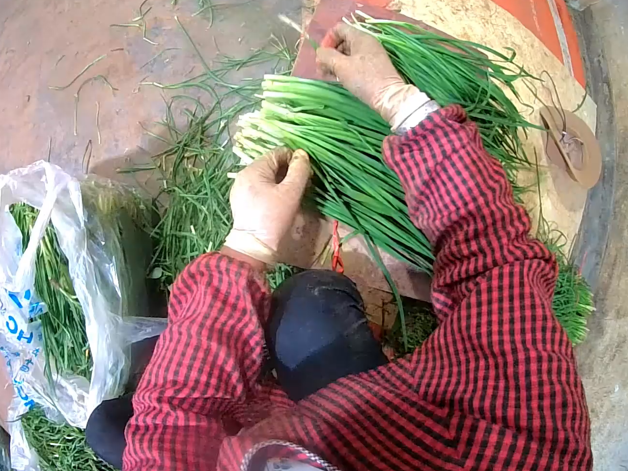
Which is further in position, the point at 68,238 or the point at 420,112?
the point at 68,238

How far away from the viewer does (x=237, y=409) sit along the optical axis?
0.866ft

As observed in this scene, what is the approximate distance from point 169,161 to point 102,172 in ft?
0.717

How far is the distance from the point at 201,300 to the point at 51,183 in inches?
11.99

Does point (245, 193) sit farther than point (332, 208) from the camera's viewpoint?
No

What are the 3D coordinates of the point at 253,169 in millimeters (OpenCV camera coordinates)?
(-60, -67, 292)

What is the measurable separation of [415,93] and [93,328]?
0.587 meters

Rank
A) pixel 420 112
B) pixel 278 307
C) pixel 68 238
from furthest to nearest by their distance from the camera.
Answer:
pixel 68 238
pixel 278 307
pixel 420 112

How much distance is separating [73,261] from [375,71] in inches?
21.02

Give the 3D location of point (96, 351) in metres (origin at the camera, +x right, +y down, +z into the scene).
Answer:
(-0.374, 0.209, 0.388)

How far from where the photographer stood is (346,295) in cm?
33.4

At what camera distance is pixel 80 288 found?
1.274 feet

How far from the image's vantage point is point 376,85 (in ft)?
0.885

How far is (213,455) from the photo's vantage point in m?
0.198

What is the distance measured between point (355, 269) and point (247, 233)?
0.188 m

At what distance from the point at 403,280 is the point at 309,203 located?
18.0 cm

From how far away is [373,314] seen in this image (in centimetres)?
74.9

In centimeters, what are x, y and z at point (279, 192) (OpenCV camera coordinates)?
(-3.4, -4.2, 29.0)

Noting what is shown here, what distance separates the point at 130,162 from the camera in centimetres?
67.1

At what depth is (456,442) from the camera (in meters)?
0.151

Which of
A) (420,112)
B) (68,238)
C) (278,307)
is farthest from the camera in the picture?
(68,238)

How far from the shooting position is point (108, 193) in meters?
0.468

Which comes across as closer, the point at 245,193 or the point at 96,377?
the point at 245,193
